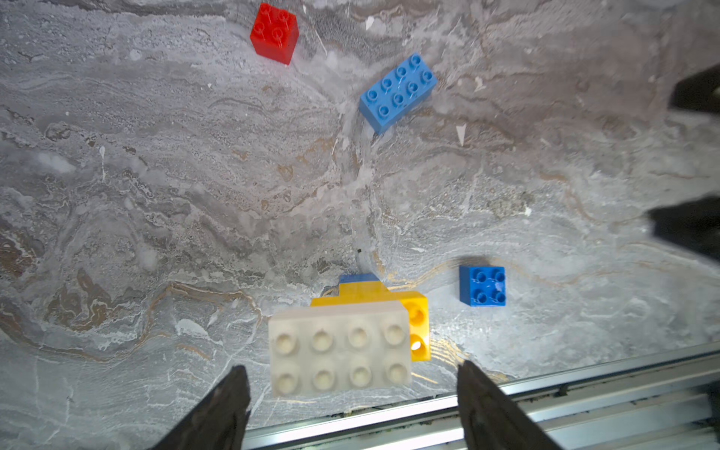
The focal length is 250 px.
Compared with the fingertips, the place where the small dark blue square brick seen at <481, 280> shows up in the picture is higher.
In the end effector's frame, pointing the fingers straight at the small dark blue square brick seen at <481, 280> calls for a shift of 108 millimetres right and 44 millimetres down.
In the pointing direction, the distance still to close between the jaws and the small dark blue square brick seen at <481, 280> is 110 millimetres.
